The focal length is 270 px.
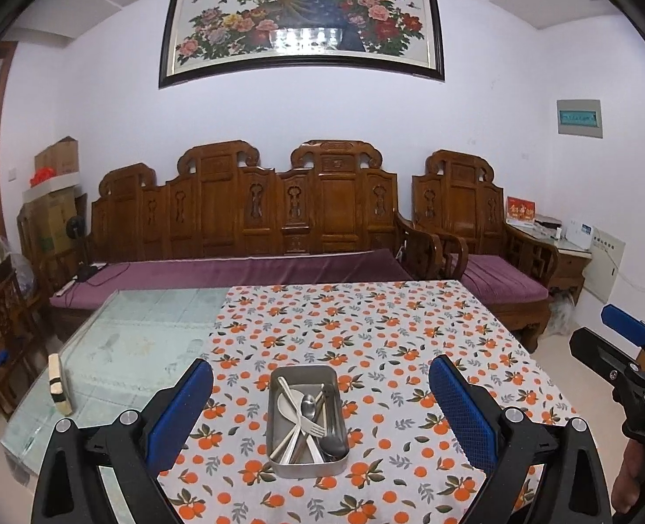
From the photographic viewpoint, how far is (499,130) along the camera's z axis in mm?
1428

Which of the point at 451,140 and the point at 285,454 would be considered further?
the point at 451,140

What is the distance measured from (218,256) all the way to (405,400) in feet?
4.414

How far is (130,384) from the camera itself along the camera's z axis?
457 mm

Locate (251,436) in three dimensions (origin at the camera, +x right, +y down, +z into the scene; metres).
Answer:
(-0.123, 0.296, 0.381)

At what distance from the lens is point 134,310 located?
29.25 inches

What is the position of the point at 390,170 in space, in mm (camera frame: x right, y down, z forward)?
(410, -555, 1535)

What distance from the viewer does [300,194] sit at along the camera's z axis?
1.503 metres

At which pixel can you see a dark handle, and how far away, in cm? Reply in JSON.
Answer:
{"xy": [333, 442], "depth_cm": 34.7}

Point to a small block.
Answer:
[61,382]

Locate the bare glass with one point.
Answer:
[138,332]

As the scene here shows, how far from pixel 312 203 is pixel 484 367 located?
4.033 ft

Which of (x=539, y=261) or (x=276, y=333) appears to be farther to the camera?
(x=539, y=261)

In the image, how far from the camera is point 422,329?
674 millimetres

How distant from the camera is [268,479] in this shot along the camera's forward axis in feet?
1.002

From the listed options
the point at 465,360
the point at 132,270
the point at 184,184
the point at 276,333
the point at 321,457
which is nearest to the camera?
the point at 321,457

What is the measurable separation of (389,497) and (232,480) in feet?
0.791

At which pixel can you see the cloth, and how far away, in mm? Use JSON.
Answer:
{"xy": [410, 336], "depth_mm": 648}

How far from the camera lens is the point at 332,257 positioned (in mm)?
1450

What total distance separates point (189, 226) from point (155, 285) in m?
0.466

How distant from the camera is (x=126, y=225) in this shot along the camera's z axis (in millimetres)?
1456
